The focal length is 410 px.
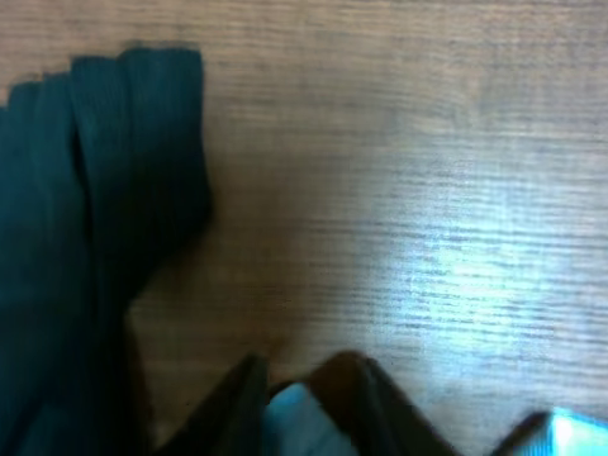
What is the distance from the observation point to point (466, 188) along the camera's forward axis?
100mm

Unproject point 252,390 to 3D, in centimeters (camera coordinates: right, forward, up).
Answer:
(-1.0, 7.8, -3.1)

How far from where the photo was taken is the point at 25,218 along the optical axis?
91mm

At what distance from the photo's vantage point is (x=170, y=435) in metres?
0.10

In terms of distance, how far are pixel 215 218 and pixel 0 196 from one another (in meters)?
0.05

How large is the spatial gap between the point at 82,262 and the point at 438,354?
0.08m

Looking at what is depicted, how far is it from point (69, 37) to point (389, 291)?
11.0cm

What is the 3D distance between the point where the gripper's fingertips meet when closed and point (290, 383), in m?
0.008

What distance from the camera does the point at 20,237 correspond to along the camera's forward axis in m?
0.09

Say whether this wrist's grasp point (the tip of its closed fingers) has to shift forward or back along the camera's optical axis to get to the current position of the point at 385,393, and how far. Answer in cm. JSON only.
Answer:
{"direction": "back", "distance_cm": 2.3}

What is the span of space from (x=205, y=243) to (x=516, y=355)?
8.0cm

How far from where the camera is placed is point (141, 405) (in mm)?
103

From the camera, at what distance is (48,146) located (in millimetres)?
90

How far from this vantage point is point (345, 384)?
9.9 centimetres

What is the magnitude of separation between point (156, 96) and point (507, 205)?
0.09 metres

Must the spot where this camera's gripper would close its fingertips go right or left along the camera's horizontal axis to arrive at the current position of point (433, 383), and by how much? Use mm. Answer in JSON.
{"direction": "right", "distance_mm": 30}

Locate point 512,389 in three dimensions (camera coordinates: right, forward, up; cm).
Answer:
(4.9, 9.5, -3.8)

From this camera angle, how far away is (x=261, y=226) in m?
0.10

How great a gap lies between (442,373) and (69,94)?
0.11 metres

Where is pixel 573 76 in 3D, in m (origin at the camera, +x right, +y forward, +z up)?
(0.067, 0.100, 0.038)

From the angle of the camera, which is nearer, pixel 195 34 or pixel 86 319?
pixel 86 319

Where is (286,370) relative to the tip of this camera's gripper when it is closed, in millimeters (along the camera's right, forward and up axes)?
(-5, 5, -1)

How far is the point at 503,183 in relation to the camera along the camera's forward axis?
0.10 meters
